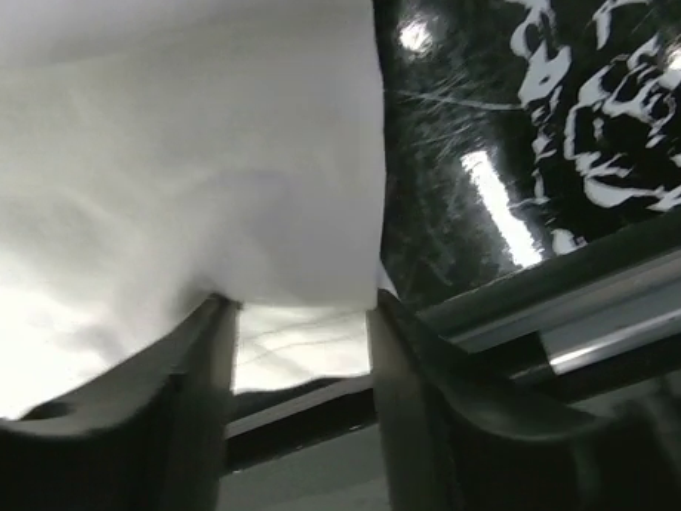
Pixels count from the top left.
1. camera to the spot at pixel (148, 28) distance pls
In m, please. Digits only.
0.099
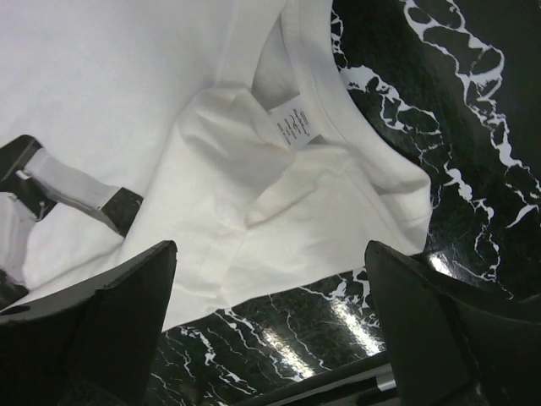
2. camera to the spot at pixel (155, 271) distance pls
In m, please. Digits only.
0.125
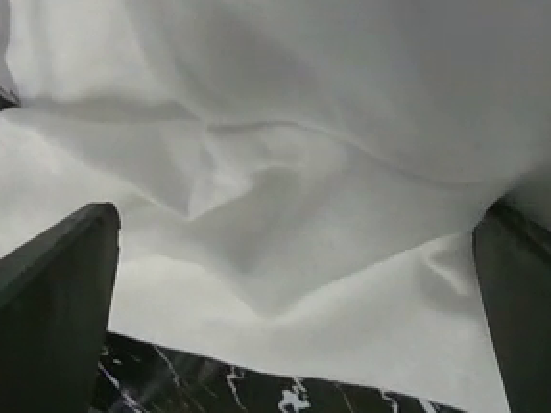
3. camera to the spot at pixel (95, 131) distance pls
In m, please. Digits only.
0.209
